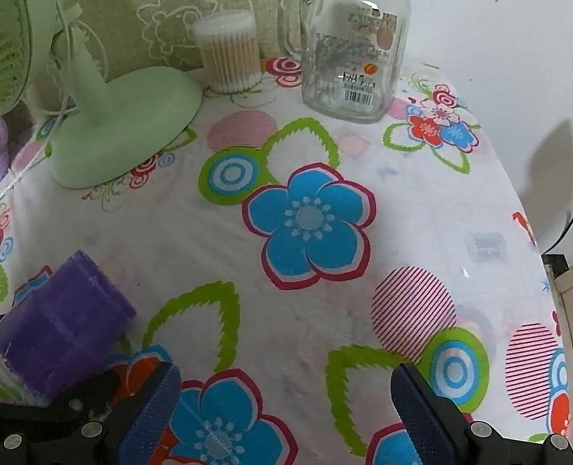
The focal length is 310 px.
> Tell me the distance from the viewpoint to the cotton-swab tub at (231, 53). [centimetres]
24.1
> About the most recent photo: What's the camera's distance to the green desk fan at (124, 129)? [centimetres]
23.4
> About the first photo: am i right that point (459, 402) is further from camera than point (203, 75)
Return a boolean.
false
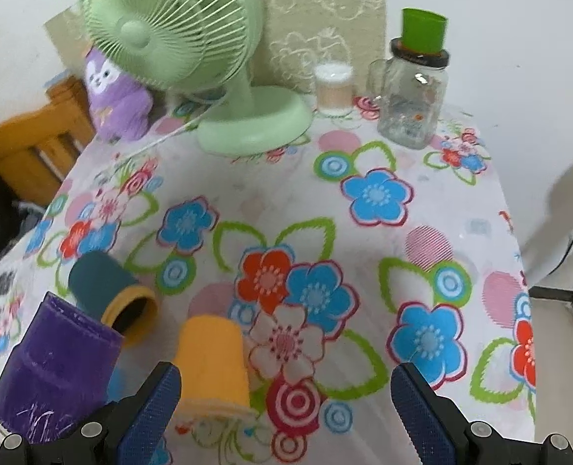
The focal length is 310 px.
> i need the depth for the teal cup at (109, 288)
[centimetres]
24.3
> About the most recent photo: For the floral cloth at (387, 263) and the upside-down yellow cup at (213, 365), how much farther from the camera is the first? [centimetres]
9.3
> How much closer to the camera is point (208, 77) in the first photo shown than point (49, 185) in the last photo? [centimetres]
44.4
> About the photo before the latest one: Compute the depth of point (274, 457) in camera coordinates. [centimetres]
12.2
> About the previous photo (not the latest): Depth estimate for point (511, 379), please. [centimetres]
13.1
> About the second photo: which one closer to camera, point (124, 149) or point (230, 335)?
point (230, 335)
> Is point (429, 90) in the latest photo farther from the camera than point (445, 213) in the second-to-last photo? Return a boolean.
true
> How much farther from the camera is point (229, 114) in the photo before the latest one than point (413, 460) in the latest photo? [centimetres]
7.7
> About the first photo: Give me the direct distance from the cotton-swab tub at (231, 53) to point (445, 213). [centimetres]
22.3
